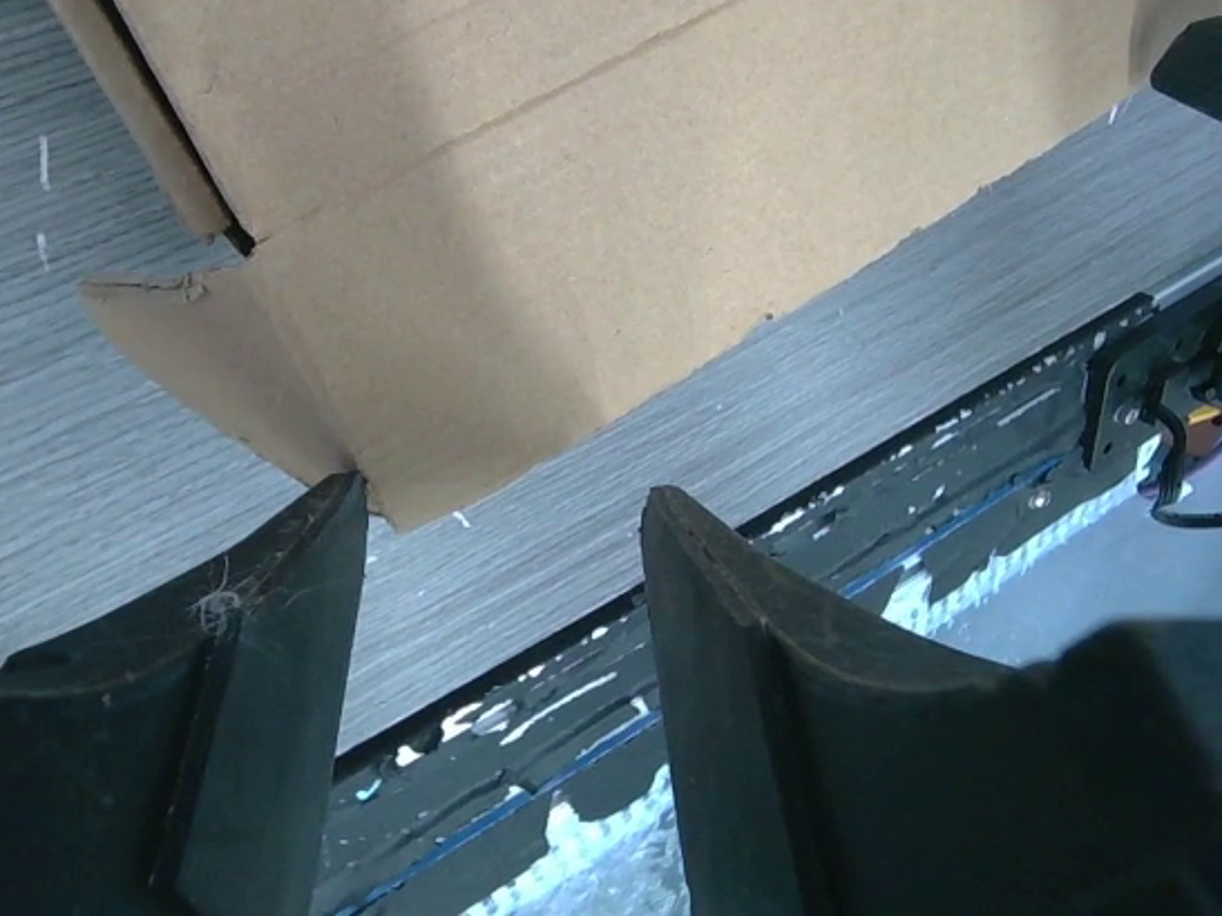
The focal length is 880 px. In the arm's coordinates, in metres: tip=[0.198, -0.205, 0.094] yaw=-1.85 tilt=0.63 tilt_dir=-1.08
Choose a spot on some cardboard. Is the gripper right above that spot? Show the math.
Cardboard: at (543, 117)
Spot straight below the gripper: (483, 471)
Error right in the picture ≈ 0.011 m
Error up in the picture ≈ 0.059 m
Picture right, in the arm's axes = (cos(yaw), sin(yaw)) = (cos(-1.85), sin(-1.85)) = (-0.276, -0.961)
Picture up, in the arm's axes = (-sin(yaw), cos(yaw)) = (0.961, -0.276)
Move = error right × picture right + error up × picture up = 0.011 × (-0.276, -0.961) + 0.059 × (0.961, -0.276) = (0.054, -0.027) m
New position = tip + move = (0.198, -0.205) + (0.054, -0.027) = (0.252, -0.232) m
Distance to move = √(0.054² + (-0.027)²) = 0.060 m
Lined up (within 0.02 m)? 0.060 ≥ 0.02, so no
